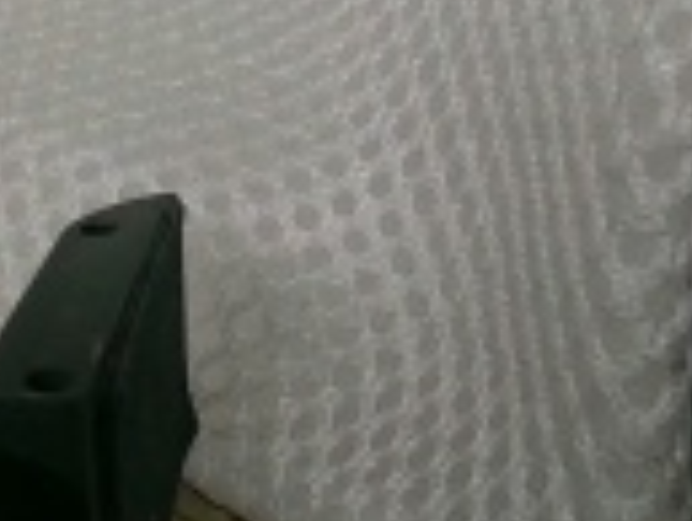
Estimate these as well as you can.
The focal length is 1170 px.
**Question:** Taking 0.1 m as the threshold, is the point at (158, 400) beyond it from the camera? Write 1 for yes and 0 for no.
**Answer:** 0

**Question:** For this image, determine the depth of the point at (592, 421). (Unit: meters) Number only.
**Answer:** 0.09

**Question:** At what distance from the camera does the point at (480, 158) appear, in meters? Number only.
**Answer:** 0.11

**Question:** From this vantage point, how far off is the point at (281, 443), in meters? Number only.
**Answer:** 0.10

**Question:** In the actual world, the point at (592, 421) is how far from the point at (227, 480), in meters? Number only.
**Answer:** 0.03

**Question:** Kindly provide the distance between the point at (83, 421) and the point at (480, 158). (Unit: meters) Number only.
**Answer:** 0.06

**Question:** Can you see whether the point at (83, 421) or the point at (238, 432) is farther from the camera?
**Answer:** point at (238, 432)

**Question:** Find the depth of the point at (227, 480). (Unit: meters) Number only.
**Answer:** 0.10

